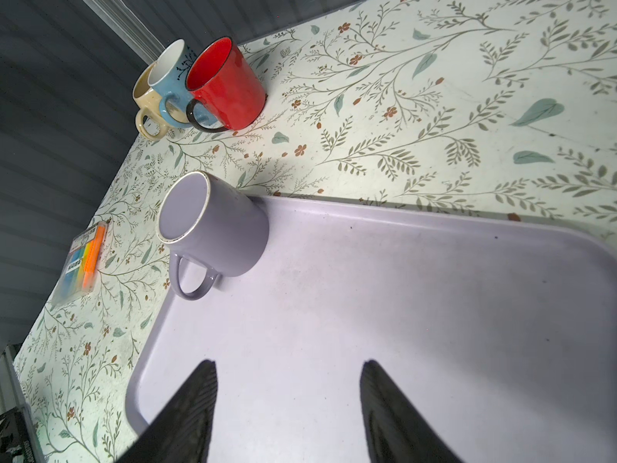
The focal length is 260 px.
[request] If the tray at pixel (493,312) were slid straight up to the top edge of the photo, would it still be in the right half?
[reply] yes
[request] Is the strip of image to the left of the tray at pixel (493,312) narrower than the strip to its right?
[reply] no
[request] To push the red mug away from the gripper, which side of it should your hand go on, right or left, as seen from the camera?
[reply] right
